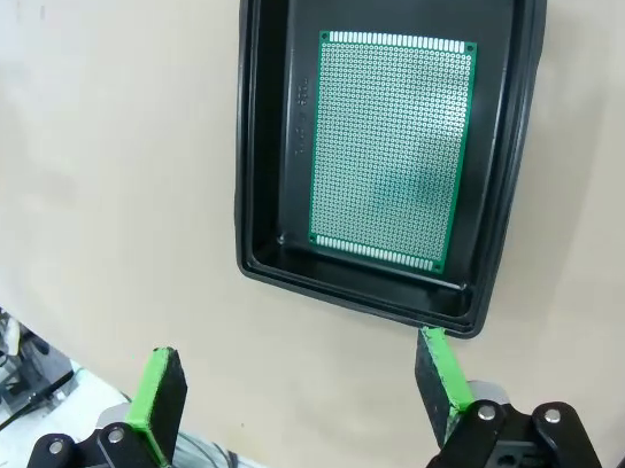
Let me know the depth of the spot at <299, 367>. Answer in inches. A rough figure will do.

11

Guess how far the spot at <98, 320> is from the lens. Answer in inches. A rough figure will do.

15

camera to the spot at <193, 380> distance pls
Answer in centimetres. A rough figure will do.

35

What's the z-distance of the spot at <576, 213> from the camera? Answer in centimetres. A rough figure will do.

18

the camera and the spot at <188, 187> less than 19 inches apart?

yes

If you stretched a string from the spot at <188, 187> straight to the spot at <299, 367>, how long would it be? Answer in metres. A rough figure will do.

0.15

